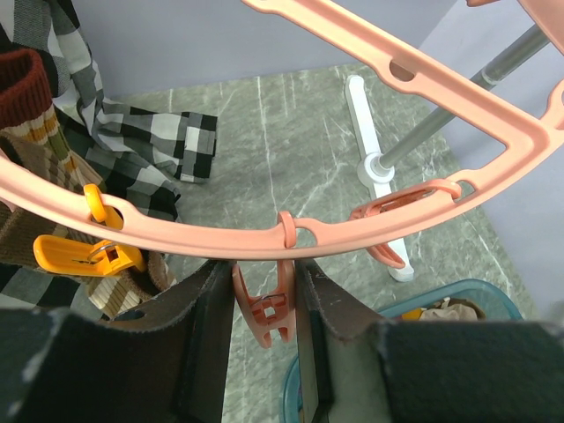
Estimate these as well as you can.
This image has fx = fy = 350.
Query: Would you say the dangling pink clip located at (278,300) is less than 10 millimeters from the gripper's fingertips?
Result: no
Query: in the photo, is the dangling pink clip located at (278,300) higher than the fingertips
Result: no
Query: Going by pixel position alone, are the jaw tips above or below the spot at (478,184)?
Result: below
